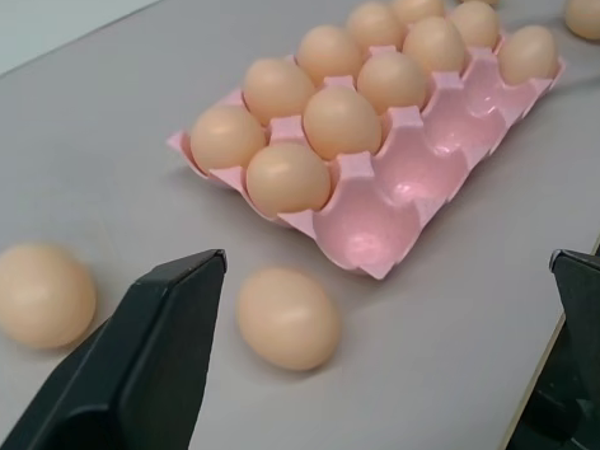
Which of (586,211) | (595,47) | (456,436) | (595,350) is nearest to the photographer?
(595,350)

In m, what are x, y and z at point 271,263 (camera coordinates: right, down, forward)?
(-0.013, 0.019, 0.246)

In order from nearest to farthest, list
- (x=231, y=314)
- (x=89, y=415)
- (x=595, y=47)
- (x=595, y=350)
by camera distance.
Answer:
1. (x=89, y=415)
2. (x=595, y=350)
3. (x=231, y=314)
4. (x=595, y=47)

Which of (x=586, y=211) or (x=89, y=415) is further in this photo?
(x=586, y=211)

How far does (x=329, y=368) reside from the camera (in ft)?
0.685

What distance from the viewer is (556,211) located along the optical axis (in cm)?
26.4

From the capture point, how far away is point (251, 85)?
27.4 cm

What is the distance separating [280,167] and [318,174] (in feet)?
0.062

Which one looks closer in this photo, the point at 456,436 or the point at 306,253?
the point at 456,436

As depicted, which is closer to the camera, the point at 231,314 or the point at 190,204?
the point at 231,314

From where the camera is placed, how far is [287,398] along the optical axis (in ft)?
0.658

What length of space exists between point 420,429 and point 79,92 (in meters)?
0.292

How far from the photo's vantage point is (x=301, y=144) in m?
0.257

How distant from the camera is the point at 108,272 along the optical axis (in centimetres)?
24.3

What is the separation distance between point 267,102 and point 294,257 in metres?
0.086

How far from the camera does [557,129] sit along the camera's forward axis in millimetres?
311

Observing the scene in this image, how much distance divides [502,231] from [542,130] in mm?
98

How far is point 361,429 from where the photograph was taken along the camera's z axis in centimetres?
19.1

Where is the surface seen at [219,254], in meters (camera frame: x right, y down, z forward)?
(-0.017, 0.006, 0.106)

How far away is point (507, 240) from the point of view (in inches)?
9.90

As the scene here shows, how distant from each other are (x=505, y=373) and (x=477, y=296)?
39mm

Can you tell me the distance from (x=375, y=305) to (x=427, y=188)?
0.071 meters

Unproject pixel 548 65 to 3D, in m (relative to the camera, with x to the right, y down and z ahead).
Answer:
(0.156, -0.101, 0.303)
